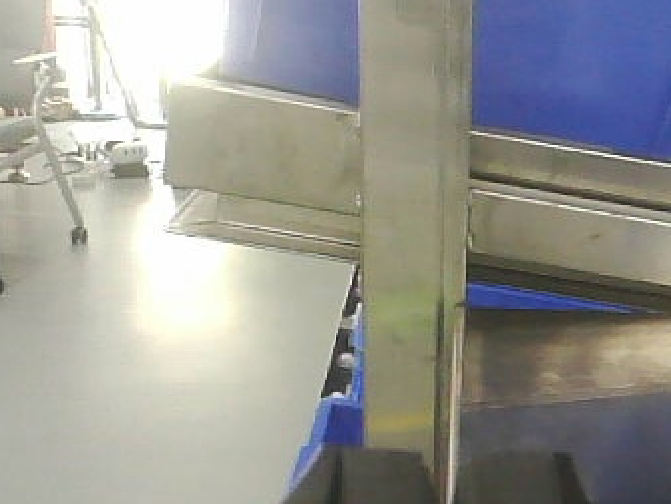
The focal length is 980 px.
Prompt: What's the distance to the spot at (538, 78) from the camera position (mm)? Roughly is fine.
Response: 676

Prompt: Measure how far the spot at (297, 198) and the spot at (640, 144) are from each other. (in mm) Roughly is fine.
Response: 250

Prompt: Distance between the spot at (538, 78) and the spot at (520, 210) please
(in mm) Roughly is fine.
Response: 135

Prompt: Which is closer to where the photo was taken from, the spot at (520, 210) or the spot at (108, 471)?
Response: spot at (520, 210)

Prompt: How far is it from the spot at (225, 479) over to the spot at (108, 471) (mm)? Roughly is fine.
Response: 230

Prompt: Can you tell how far the spot at (253, 401) is from the camera (mm)? Roughly is fine.
Response: 2162

